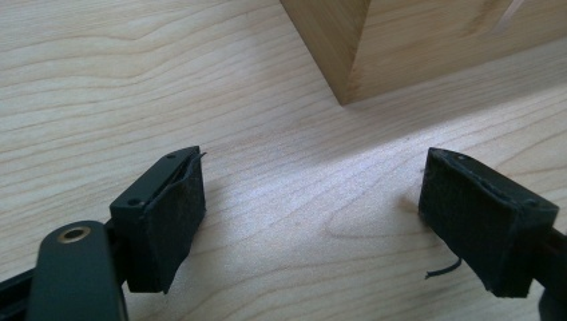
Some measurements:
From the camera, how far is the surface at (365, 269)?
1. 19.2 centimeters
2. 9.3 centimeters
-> 2
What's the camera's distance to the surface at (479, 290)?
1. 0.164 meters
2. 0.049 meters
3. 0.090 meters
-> 3
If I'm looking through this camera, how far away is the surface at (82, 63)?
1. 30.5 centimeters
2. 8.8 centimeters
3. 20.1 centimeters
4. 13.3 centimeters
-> 4
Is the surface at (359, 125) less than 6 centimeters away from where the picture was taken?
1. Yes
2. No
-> 2
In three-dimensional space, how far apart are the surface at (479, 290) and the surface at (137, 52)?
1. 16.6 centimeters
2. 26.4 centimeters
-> 1
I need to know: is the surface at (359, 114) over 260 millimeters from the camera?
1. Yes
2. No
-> 2
